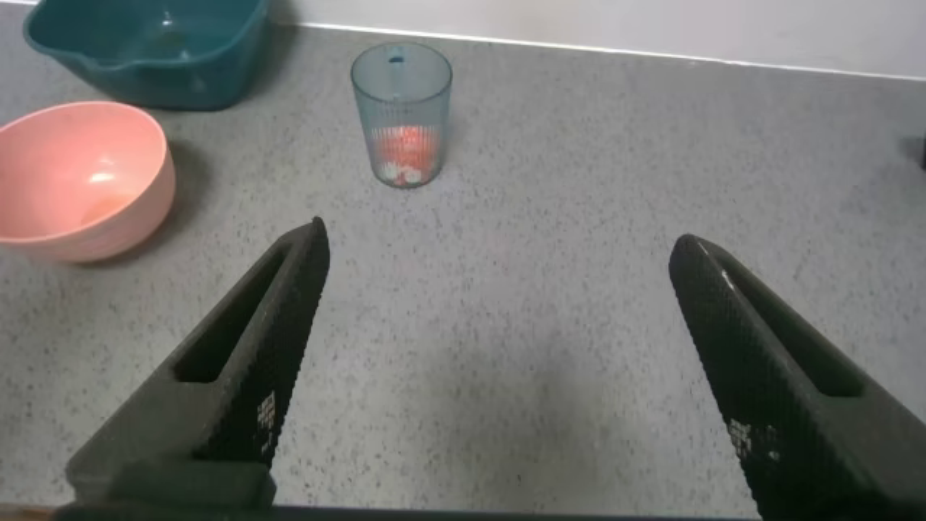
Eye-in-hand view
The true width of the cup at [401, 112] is 3 inches.
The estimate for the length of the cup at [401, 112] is 5 inches.
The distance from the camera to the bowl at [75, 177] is 16 inches.
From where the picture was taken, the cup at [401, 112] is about 15 inches away.
